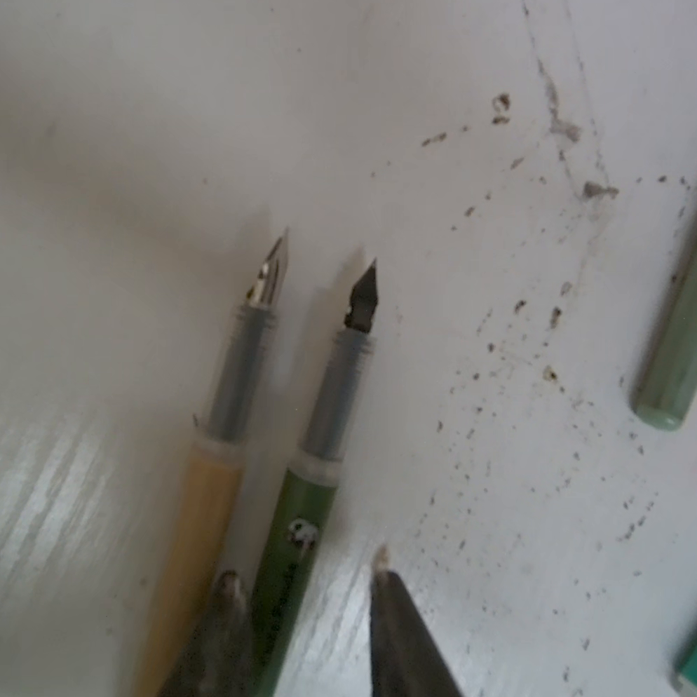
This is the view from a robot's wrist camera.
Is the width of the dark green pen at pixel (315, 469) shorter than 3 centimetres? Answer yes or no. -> yes
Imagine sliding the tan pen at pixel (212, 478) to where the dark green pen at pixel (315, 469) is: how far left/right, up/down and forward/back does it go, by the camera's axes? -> right 2.2 centimetres, up 0.2 centimetres, back 0.2 centimetres
